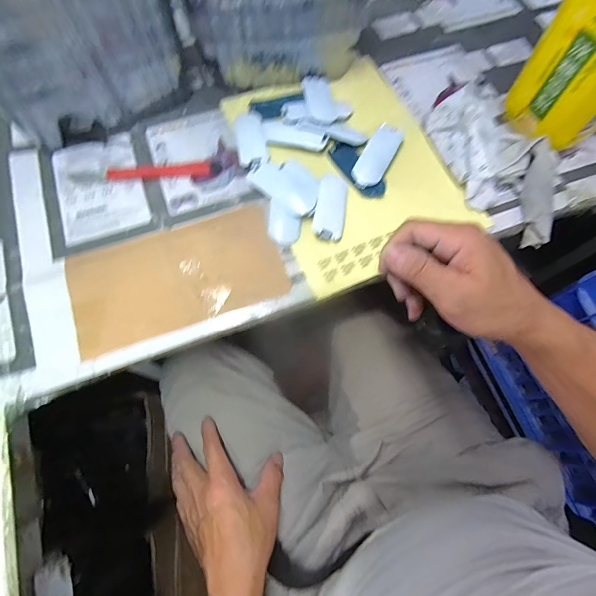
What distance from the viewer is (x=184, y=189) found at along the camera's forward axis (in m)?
0.396

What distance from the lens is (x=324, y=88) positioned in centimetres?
43.4

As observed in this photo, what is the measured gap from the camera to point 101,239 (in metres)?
0.372

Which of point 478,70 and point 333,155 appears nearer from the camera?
point 333,155

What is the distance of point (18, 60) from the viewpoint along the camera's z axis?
323 mm

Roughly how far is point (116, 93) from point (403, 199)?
33.2 cm

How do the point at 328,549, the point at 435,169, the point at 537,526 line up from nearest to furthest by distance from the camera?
the point at 537,526 → the point at 328,549 → the point at 435,169

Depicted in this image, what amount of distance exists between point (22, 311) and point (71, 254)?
0.070m

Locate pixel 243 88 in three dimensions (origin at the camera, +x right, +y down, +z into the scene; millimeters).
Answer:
(-69, -263, 445)

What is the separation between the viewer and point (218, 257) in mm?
368

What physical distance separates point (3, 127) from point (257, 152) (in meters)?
0.303

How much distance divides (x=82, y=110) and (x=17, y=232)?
14.8 centimetres

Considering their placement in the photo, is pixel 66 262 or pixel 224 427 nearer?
pixel 66 262

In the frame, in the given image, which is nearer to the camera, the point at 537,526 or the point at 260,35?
the point at 537,526

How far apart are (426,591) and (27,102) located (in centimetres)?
58.1

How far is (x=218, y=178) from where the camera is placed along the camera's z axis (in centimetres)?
40.1

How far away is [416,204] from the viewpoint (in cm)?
38.5

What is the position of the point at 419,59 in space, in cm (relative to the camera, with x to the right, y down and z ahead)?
(16.3, -32.1, 47.5)

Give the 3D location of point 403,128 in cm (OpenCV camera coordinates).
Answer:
(12.9, -20.7, 43.2)

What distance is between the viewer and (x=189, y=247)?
37.0cm

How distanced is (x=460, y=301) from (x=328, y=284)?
12.8 cm

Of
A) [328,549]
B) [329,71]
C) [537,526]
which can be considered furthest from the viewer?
[329,71]

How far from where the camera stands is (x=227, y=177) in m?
0.402
